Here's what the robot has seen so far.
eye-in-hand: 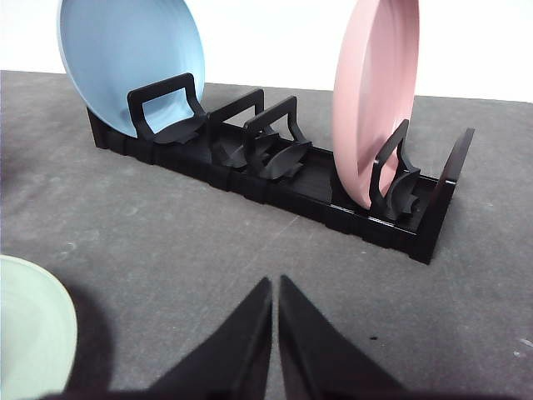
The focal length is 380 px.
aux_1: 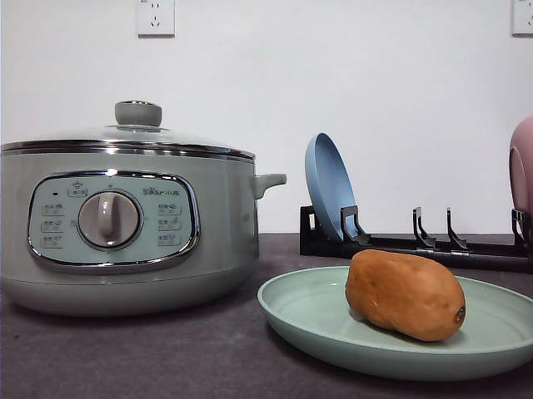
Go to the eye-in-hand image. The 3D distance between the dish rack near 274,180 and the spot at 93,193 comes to 183 millimetres.
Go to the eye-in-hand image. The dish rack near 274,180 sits 383 millimetres from the camera.
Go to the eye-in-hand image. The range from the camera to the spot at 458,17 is 611 millimetres.
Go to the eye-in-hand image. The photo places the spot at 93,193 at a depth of 381 millimetres.
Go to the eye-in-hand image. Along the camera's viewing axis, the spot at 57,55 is 713 millimetres out.
